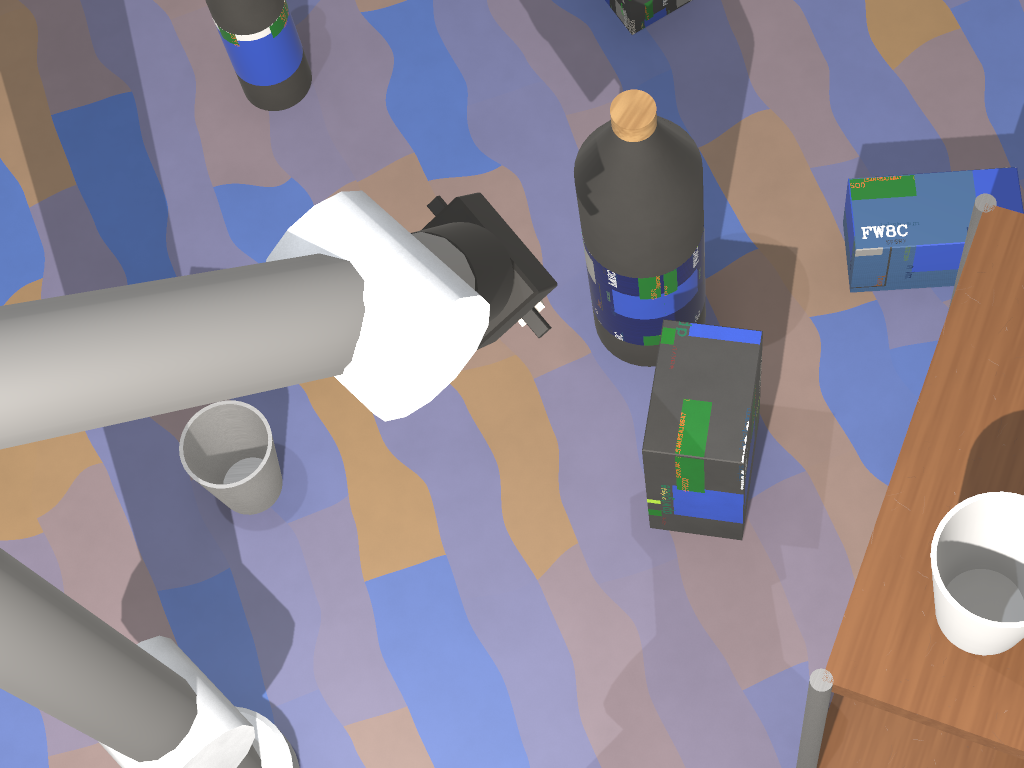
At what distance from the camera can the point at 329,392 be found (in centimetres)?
154.7

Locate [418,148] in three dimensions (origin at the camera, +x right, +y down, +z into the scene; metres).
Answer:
(-0.078, -0.196, 1.628)

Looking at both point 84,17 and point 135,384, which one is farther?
point 84,17

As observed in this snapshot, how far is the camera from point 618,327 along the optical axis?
1476mm

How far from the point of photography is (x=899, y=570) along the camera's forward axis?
113.6 centimetres

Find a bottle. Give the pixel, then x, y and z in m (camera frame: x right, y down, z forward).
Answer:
(641,226), at (0.087, -0.106, 1.316)

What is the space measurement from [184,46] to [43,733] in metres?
0.604

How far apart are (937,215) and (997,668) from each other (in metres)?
0.468

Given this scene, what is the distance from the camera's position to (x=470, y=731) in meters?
1.427

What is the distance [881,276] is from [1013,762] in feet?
1.255

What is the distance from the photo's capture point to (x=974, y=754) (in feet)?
4.486

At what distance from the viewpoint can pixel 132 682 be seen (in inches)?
43.82

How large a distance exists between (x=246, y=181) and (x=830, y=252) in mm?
485

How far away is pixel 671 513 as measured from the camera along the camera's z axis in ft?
4.711

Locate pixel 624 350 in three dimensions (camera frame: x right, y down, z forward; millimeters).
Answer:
(87, -26, 1512)

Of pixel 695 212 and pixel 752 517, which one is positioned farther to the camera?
pixel 752 517

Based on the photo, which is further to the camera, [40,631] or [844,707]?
[844,707]

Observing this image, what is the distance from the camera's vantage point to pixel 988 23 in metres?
1.621
